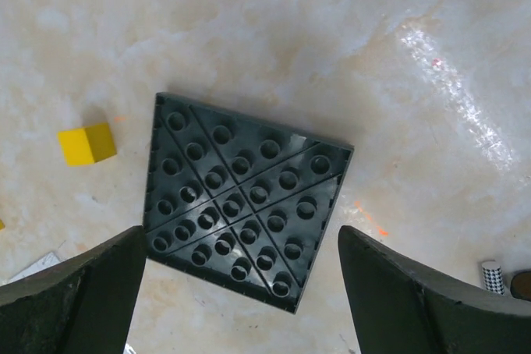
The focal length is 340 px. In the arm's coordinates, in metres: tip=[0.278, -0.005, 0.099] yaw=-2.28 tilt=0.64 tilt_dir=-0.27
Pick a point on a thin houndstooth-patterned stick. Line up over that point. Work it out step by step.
Thin houndstooth-patterned stick: at (493, 277)
Where the gripper would land: (279, 184)
Gap right in the image ≈ 0.132 m
Gap up in the image ≈ -0.048 m
Image right, in the arm's axes = (cos(yaw), sin(yaw)) = (cos(-2.28), sin(-2.28)) = (-0.651, -0.759)
Image up, in the arm's axes = (-sin(yaw), cos(yaw)) = (0.759, -0.651)
Move = gap right × image right + gap up × image up = 0.132 × (-0.651, -0.759) + (-0.048) × (0.759, -0.651) = (-0.122, -0.069) m
Goal = tip + move = (0.278, -0.005) + (-0.122, -0.069) = (0.156, -0.074) m
Distance to move = √((-0.122)² + (-0.069)²) = 0.140 m
Lined up already (within 0.02 m)? 0.140 ≥ 0.02, so no
